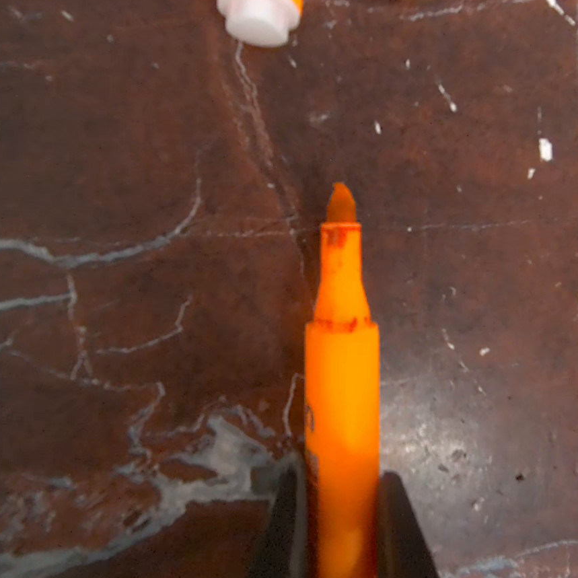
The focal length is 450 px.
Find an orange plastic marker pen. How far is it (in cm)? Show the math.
Location: (340, 332)
Opposite edges: (305, 415), (379, 415)
Size in the image = 379 - 305 = 74 px
Physical size ~ 1.4 cm
Distance = focal length * physical size / size in the image = 450 * 1.4 / 74 = 8.5 cm
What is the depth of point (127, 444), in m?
0.089
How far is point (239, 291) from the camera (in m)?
0.093
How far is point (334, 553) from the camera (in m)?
0.080
